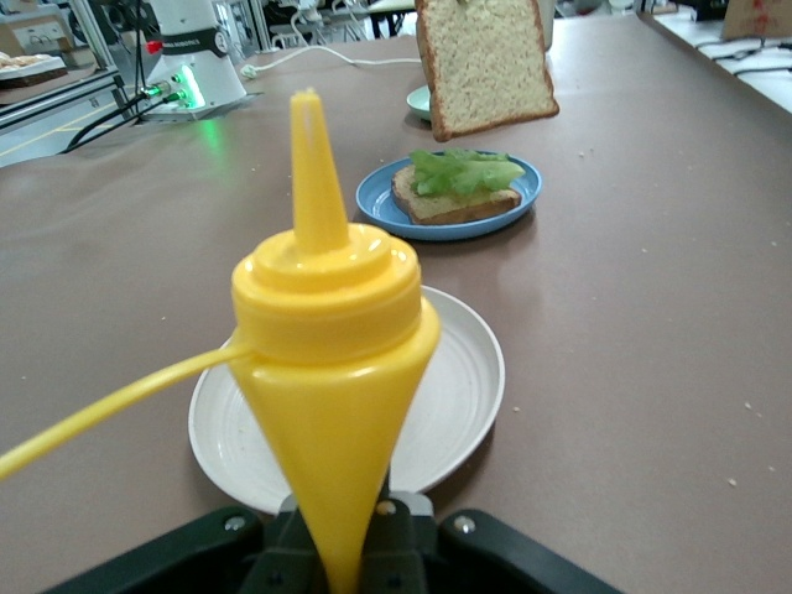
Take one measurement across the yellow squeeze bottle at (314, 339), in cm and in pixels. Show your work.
Physical size ≈ 3.7 cm
Edges: (235, 314), (423, 374)
Size in pixels = √((423 − 235)² + (374 − 314)²) = 197 px
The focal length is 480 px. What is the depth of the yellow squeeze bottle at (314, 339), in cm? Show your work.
Depth = focal length × physical size ÷ size in pixels = 480 × 3.7 ÷ 197 = 9.0 cm
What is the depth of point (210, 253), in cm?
50.4
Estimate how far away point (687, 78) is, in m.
0.804
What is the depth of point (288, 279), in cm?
8.5
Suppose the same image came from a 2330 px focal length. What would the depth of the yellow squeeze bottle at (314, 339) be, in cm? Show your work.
Depth = focal length × physical size ÷ size in pixels = 2330 × 3.7 ÷ 197 = 43.8 cm
